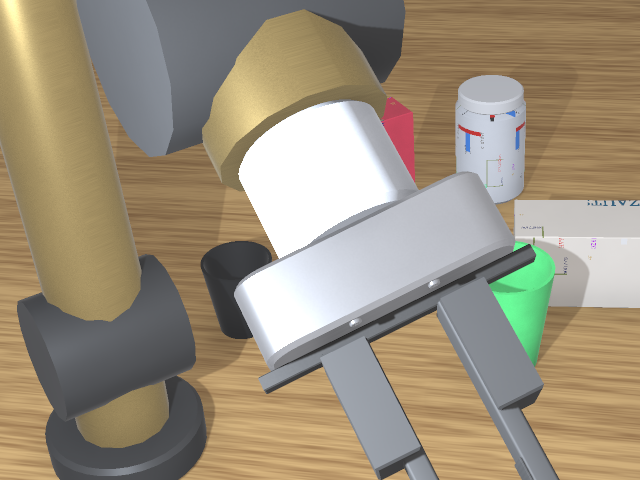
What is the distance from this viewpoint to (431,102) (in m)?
1.511

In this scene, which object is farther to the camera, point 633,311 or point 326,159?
point 633,311

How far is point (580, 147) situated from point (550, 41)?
30.4 cm

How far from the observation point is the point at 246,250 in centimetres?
113.3

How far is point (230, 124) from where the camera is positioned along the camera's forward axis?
0.467 meters

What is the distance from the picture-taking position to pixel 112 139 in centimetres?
148.8

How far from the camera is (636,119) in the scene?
56.50 inches

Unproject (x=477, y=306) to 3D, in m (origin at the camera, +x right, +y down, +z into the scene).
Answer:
(0.060, 0.025, 0.449)

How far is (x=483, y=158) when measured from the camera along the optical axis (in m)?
1.258

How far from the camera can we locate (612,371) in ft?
3.443

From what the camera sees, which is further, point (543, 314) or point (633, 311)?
point (633, 311)

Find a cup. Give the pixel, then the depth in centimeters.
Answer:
(231, 267), 114.0 centimeters

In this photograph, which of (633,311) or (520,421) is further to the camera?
(633,311)

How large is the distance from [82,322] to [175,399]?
0.483ft

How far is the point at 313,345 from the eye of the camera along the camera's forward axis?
1.495ft

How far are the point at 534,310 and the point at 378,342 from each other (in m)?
0.169

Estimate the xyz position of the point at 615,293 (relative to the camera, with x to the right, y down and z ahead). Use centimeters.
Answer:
(28.2, 5.1, 111.6)
